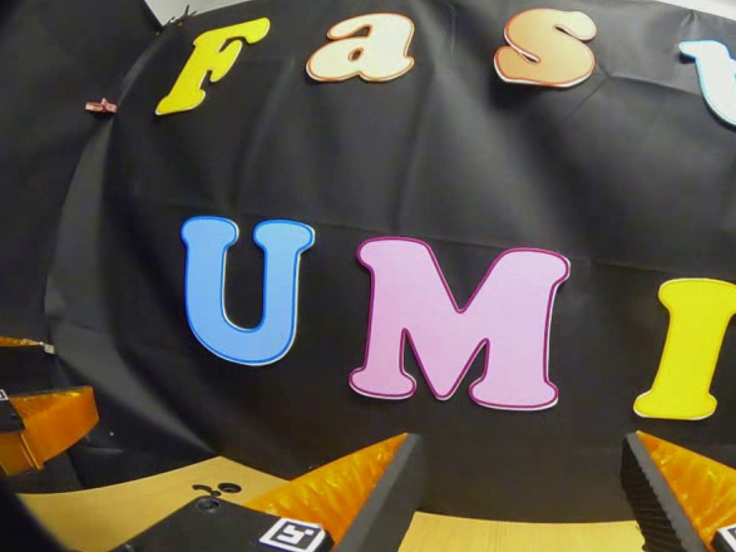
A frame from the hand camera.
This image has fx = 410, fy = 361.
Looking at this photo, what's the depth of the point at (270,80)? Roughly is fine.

About 31 in.

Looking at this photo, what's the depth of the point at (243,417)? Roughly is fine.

About 31 in.

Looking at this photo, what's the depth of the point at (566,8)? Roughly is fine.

About 25 in.

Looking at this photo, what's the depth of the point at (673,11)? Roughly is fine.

About 22 in.

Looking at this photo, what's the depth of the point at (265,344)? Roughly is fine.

About 29 in.

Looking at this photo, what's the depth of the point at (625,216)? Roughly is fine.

About 21 in.

